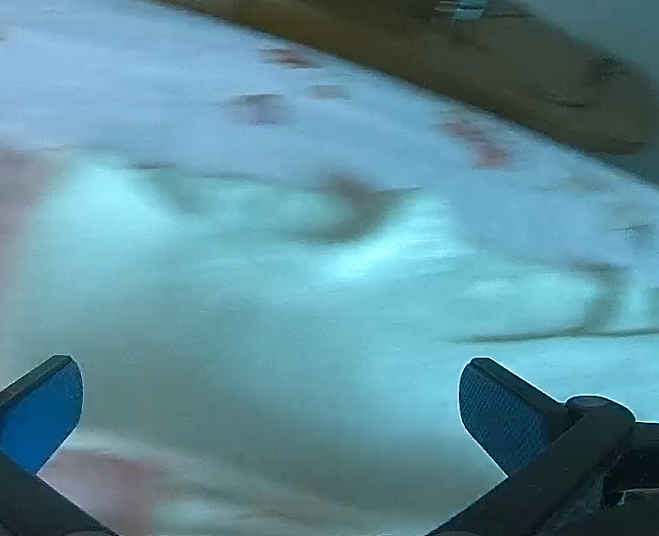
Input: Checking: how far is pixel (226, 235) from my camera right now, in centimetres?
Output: 27.8 centimetres
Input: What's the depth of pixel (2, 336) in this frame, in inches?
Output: 8.1 inches
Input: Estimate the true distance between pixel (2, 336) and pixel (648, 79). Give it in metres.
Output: 1.262 metres
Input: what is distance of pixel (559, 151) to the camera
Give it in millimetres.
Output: 494 millimetres
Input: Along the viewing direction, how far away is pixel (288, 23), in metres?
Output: 0.731 metres
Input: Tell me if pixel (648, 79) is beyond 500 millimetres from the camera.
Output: Yep
